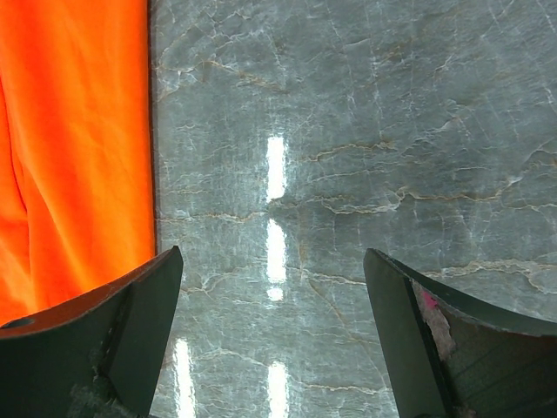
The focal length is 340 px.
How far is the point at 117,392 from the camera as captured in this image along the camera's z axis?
8.9cm

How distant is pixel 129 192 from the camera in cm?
22.0

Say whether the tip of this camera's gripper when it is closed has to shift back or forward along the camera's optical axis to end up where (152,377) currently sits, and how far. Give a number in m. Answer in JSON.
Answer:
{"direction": "back", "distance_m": 0.036}

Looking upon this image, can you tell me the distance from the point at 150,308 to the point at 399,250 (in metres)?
0.12

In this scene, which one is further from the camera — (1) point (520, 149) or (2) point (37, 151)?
(2) point (37, 151)

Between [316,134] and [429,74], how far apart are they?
0.06 meters

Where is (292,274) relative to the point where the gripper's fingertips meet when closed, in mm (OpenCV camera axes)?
(11, 17, 49)

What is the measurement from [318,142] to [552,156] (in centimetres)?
10.3

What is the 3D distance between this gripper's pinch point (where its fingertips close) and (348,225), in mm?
52

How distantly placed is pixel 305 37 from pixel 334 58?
1.9 cm

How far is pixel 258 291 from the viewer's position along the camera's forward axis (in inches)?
8.18

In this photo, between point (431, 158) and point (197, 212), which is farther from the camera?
point (197, 212)

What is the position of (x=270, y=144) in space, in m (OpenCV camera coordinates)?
(-0.004, -0.036, 0.186)

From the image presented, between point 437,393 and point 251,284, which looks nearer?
point 437,393

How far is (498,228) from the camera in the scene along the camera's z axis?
0.16m

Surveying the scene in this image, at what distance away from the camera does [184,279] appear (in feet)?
0.74

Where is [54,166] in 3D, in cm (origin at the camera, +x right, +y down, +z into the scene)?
(-15.2, -2.9, 23.1)

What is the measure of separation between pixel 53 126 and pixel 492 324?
0.26 metres

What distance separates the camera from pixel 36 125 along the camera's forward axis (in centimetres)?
22.5

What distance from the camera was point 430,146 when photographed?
15.9 cm

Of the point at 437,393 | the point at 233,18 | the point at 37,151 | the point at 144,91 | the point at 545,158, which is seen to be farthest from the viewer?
the point at 37,151

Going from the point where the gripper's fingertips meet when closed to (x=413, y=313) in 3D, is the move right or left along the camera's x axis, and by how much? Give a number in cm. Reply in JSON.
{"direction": "right", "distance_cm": 4.1}

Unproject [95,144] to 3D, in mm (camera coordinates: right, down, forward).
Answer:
(-120, -43, 223)

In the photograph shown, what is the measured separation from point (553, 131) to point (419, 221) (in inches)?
2.57

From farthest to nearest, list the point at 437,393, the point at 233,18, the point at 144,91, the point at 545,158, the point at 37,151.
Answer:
1. the point at 37,151
2. the point at 144,91
3. the point at 233,18
4. the point at 545,158
5. the point at 437,393

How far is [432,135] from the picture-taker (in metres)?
0.16

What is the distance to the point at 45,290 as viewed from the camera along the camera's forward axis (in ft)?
0.80
